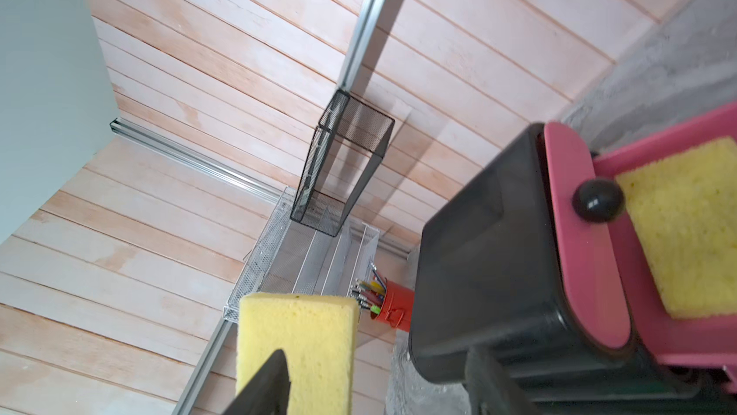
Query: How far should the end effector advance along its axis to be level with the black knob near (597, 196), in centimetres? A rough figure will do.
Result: 12 cm along the approach axis.
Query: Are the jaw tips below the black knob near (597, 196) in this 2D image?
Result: Yes.
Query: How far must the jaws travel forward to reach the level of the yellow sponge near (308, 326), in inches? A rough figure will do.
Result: 2 in or so.
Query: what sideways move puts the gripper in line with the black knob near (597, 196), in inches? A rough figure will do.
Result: Around 6 in right.
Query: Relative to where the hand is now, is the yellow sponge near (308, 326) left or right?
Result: Left for the yellow sponge near (308, 326).
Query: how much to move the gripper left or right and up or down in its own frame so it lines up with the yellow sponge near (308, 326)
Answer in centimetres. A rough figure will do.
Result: Shift 4 cm left and 5 cm down.
